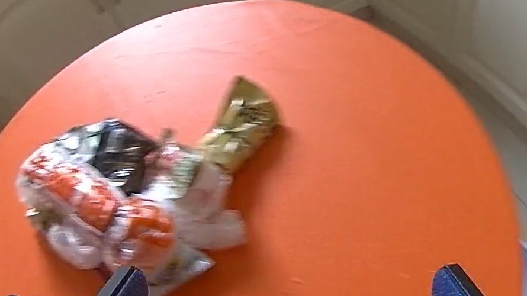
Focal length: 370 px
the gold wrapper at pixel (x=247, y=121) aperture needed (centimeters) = 3.8
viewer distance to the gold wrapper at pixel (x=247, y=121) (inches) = 10.1
